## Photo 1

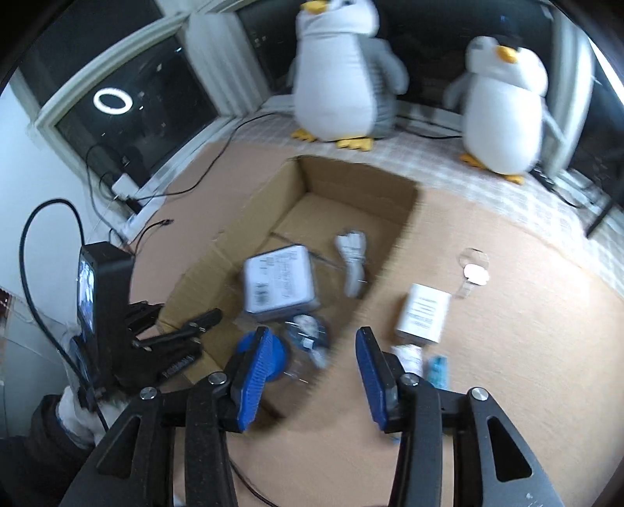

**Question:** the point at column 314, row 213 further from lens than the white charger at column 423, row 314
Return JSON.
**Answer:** {"result": true}

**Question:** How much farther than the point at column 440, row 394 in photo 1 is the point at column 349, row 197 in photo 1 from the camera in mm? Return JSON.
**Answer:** {"result_mm": 215}

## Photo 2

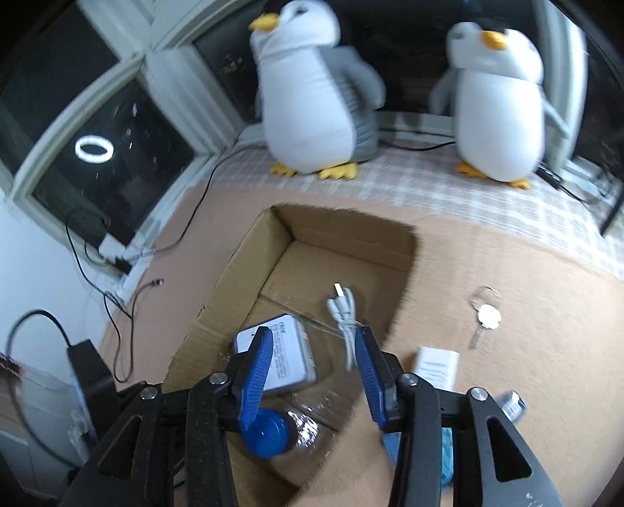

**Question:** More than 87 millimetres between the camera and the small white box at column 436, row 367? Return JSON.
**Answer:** {"result": true}

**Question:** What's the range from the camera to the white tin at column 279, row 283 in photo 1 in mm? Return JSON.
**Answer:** {"result_mm": 230}

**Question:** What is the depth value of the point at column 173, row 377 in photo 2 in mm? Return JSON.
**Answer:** {"result_mm": 203}

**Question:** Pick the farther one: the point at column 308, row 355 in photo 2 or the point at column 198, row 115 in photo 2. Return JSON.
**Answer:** {"result": "point at column 198, row 115 in photo 2"}

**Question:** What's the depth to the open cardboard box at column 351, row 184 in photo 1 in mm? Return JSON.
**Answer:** {"result_mm": 263}

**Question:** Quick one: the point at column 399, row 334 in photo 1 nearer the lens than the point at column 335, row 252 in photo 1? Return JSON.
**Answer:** {"result": true}

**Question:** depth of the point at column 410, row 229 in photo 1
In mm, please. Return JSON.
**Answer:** {"result_mm": 182}

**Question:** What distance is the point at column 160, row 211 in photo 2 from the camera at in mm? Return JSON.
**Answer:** {"result_mm": 491}

